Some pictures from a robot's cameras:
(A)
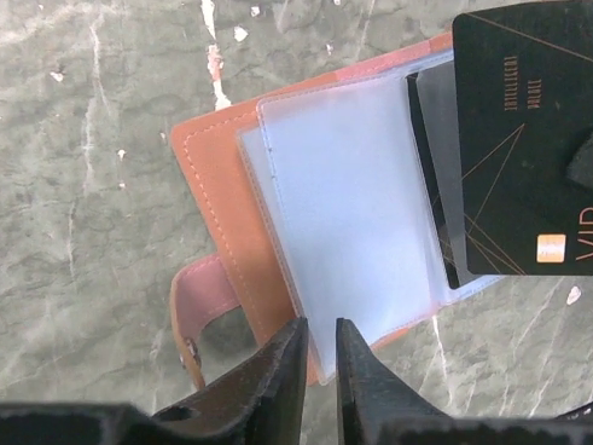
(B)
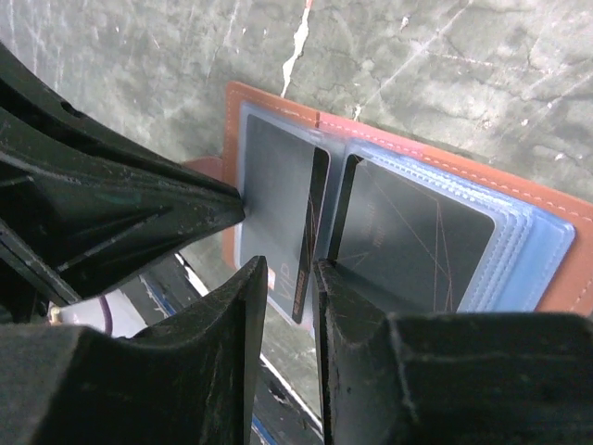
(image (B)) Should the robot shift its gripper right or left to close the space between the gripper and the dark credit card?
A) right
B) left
A) right
